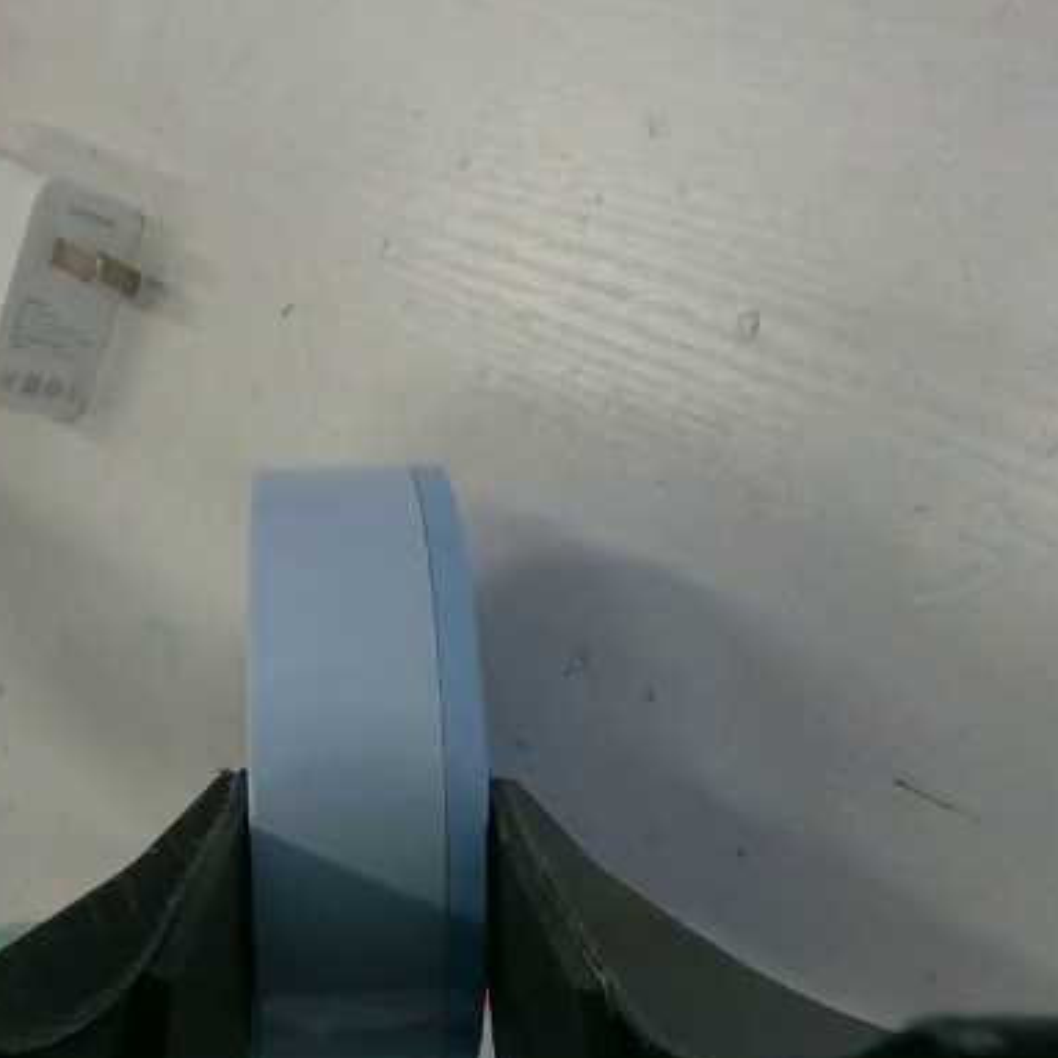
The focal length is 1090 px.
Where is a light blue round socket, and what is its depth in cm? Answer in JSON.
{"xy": [366, 808], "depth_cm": 12.3}
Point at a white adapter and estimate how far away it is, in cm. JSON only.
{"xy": [4, 269], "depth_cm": 24.1}
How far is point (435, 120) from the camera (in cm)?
21.5
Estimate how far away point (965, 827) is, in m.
0.169
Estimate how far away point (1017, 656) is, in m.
0.163
